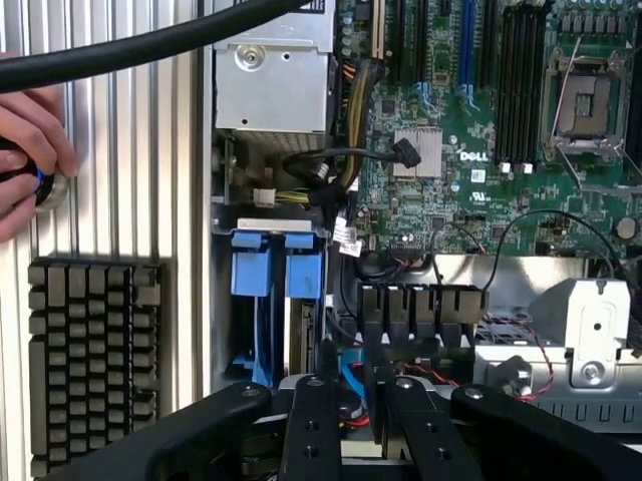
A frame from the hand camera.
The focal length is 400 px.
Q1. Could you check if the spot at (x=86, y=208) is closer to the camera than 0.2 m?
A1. No

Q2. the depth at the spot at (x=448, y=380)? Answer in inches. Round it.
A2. About 12 in

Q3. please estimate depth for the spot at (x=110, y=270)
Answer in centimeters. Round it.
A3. About 37 cm

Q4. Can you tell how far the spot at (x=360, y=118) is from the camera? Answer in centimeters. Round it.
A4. About 29 cm

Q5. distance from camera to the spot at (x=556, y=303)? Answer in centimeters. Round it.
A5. About 32 cm

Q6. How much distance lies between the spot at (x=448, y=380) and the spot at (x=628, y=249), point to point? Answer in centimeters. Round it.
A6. About 24 cm

